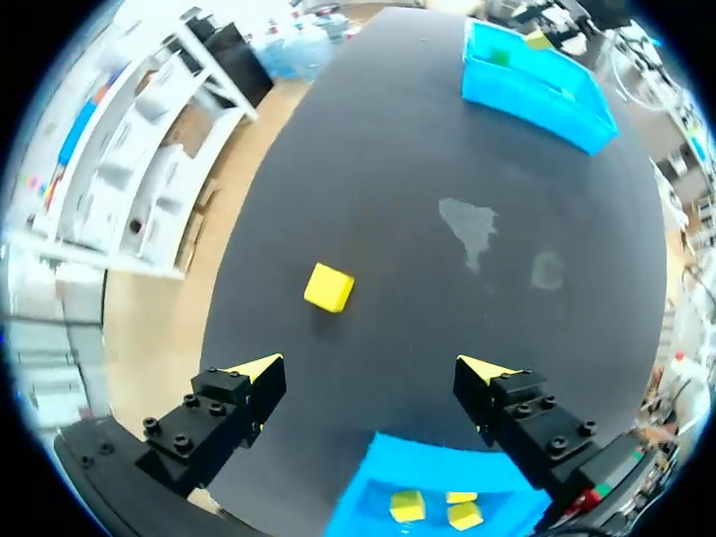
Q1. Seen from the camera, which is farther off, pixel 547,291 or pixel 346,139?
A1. pixel 346,139

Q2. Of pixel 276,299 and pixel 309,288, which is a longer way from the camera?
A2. pixel 276,299

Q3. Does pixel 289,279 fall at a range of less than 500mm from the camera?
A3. yes

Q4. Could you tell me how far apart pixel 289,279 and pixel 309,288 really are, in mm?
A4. 47mm

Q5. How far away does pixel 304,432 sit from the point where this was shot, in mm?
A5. 207mm

